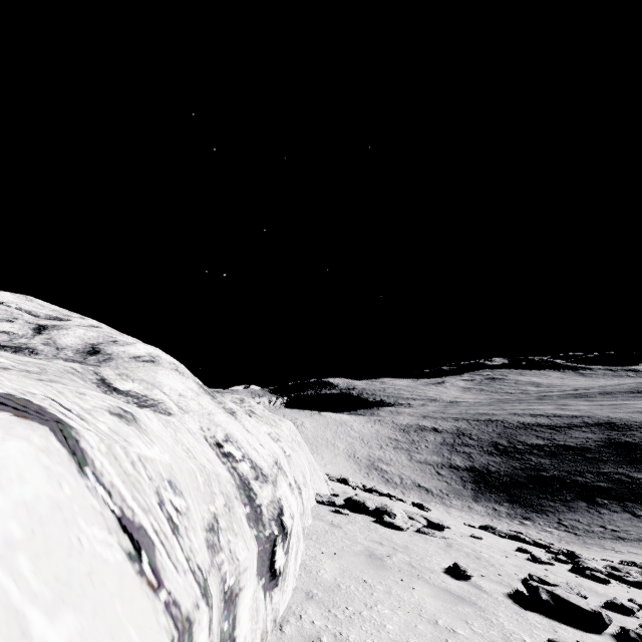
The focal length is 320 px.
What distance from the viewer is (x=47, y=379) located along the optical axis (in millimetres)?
2420

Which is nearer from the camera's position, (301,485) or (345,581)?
(345,581)

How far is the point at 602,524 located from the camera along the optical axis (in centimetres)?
4075

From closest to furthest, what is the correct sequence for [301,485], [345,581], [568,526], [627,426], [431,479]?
[345,581]
[301,485]
[568,526]
[431,479]
[627,426]

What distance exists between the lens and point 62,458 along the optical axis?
145 centimetres

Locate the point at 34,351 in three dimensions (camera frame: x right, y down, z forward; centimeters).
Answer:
(-347, 37, 389)

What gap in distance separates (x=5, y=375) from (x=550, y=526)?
193 feet

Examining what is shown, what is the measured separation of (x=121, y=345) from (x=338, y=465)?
6437 cm

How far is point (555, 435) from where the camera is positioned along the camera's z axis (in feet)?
261

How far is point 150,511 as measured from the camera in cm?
184

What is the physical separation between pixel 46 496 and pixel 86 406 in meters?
1.20

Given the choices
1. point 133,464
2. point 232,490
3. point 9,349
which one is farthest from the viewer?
point 9,349

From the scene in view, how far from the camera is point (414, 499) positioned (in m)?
53.5

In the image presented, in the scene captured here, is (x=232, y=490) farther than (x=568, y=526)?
No

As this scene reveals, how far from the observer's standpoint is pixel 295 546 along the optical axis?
4.45 meters

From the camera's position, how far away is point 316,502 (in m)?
11.6

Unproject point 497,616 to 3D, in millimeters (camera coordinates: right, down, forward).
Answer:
(2862, 4803, 5219)

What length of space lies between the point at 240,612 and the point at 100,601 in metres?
2.06

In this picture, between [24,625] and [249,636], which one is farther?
[249,636]

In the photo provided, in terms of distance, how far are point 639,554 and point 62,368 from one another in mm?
47416

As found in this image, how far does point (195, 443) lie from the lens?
11.0 ft

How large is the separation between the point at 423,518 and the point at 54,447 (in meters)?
14.4

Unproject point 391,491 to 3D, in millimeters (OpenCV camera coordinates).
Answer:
(12303, 29580, 55844)
